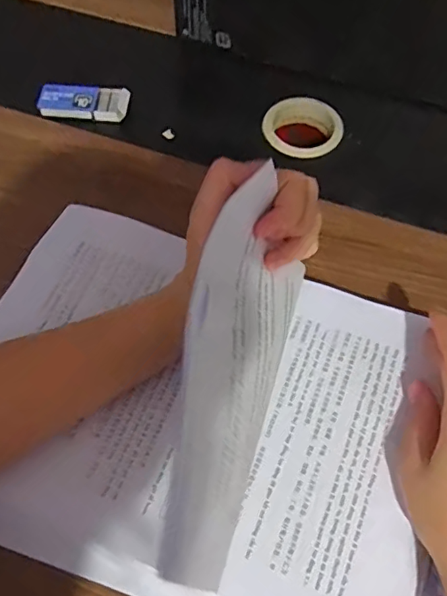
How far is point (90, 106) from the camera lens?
1.552 feet

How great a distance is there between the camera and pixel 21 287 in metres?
0.361

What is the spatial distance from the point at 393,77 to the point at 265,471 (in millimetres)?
370

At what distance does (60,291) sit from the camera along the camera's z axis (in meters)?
0.361

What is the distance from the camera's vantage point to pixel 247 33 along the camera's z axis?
48.8cm

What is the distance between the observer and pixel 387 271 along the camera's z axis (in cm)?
40.8

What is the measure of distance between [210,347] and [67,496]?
144mm

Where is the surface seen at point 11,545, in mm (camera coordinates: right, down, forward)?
(-128, 149, 297)

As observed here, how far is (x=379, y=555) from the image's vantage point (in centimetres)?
28.5

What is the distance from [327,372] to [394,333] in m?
0.055

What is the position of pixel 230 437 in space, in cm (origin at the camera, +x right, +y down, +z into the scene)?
(0.3, 6.4, 23.1)

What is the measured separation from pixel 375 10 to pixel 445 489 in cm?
38.9

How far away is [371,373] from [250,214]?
5.20 inches

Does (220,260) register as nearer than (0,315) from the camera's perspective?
Yes

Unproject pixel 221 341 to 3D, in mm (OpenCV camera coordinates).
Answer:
(-1, 21, 247)

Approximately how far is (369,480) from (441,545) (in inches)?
2.14

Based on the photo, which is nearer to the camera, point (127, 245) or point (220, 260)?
point (220, 260)

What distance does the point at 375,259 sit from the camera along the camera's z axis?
409mm

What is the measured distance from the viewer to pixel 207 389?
0.225 metres

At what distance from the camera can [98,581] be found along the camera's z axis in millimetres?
289

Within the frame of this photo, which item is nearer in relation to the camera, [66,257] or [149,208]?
[66,257]

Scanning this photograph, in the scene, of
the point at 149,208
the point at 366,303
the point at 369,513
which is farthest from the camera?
the point at 149,208

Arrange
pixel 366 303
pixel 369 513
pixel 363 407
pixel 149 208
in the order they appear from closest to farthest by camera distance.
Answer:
pixel 369 513
pixel 363 407
pixel 366 303
pixel 149 208
